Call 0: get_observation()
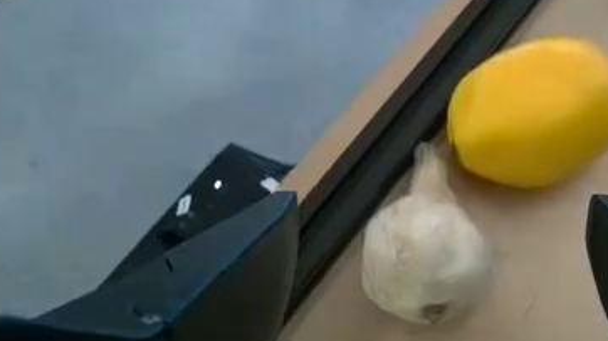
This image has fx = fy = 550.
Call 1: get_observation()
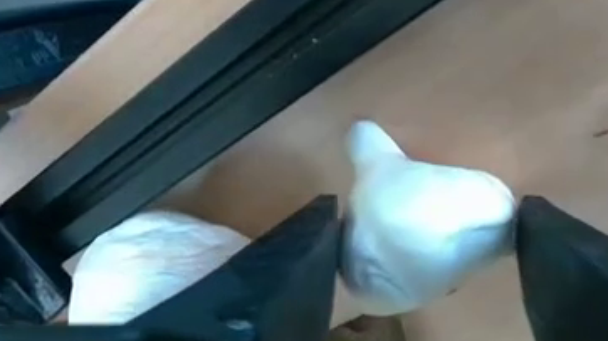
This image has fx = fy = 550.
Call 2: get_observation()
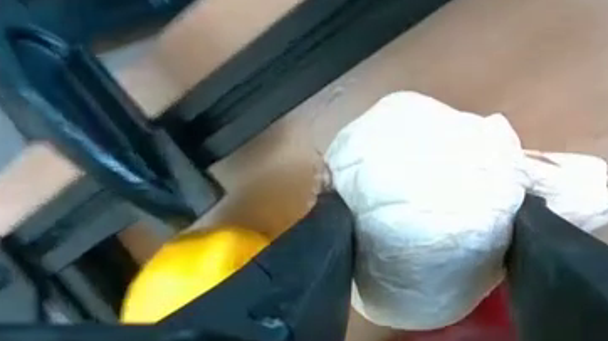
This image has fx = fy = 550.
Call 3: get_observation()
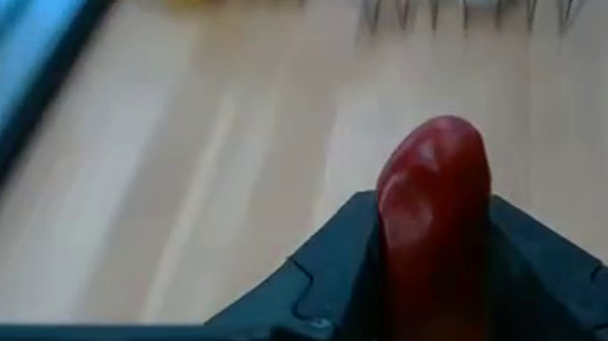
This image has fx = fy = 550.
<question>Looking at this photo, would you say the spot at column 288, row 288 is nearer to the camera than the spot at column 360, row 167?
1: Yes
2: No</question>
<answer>1</answer>
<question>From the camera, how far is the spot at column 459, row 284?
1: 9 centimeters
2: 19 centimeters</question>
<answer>1</answer>
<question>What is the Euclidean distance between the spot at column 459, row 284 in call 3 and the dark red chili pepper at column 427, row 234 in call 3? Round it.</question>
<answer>1 centimeter.</answer>
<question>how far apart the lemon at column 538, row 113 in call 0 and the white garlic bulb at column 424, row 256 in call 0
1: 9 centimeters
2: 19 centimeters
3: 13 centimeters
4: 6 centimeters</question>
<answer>4</answer>
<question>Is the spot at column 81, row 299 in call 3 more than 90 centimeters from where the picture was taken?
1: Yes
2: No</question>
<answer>2</answer>
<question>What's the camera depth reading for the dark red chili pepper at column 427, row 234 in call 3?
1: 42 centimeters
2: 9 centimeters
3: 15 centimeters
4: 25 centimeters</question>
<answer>2</answer>
